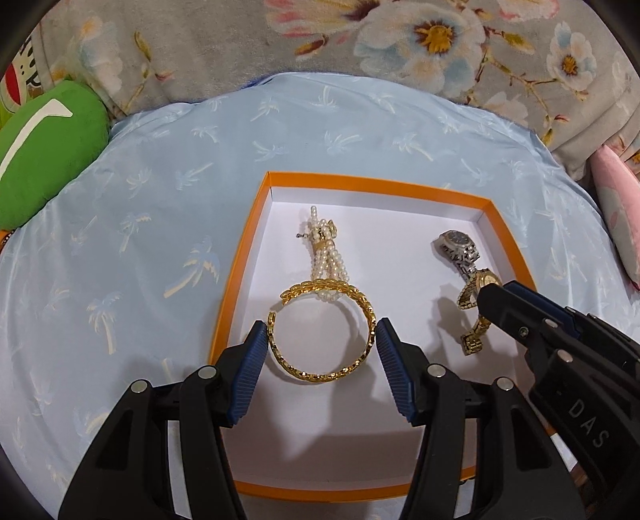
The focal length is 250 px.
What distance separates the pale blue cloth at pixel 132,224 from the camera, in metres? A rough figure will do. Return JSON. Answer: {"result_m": 0.19}
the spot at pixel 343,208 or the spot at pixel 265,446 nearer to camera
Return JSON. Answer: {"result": "spot at pixel 265,446"}
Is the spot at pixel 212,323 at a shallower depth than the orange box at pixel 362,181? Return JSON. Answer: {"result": true}
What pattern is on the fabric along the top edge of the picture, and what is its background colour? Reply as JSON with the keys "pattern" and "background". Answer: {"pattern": "floral", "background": "grey"}
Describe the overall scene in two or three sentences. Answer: A white tray with an orange rim sits on pale blue patterned fabric, holding a gold bangle, a strand of small pearl-like beads and a metal watch. Black gripper jaws with blue pads reach in from the bottom, with the bangle between their tips. Floral fabric lies behind, with a green object at the left and a pink one at the right.
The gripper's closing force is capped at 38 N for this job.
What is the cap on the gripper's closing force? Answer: 38 N
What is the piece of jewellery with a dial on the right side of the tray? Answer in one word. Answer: Watch
